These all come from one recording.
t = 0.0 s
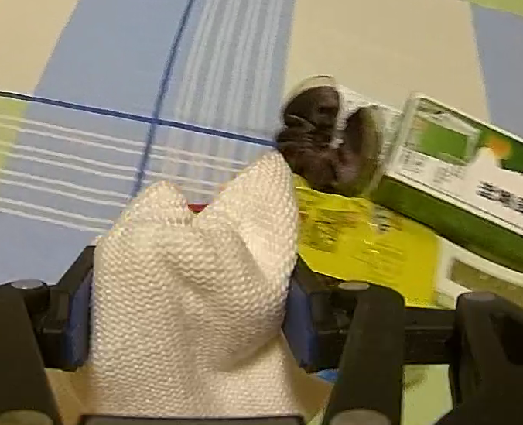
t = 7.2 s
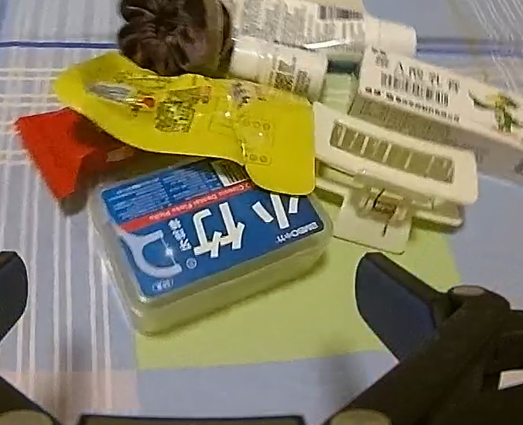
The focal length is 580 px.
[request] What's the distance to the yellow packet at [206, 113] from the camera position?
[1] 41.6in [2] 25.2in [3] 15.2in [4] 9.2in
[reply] 4
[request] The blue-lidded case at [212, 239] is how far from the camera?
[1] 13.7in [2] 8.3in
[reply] 2
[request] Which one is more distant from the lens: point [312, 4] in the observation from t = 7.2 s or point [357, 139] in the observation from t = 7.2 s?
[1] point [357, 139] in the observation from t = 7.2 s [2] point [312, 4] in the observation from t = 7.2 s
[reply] 2
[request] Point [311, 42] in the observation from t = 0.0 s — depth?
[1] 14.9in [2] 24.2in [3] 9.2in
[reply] 1
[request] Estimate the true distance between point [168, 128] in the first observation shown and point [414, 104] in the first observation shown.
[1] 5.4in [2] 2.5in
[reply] 1
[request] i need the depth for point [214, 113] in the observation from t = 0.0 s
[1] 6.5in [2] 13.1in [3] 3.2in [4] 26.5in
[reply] 2
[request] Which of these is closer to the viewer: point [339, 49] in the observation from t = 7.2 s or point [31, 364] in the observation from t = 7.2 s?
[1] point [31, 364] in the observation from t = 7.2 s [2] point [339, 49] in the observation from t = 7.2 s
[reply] 1
